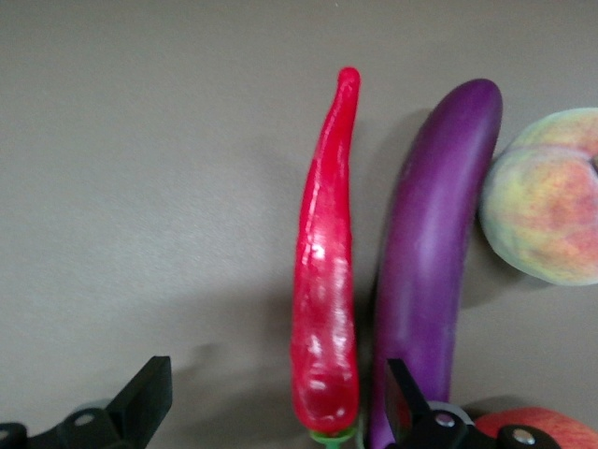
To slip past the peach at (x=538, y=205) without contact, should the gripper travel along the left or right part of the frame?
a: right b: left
b
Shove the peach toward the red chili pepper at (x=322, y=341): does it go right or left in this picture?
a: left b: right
a
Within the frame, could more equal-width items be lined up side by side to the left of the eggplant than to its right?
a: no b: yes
b
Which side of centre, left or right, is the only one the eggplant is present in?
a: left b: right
b
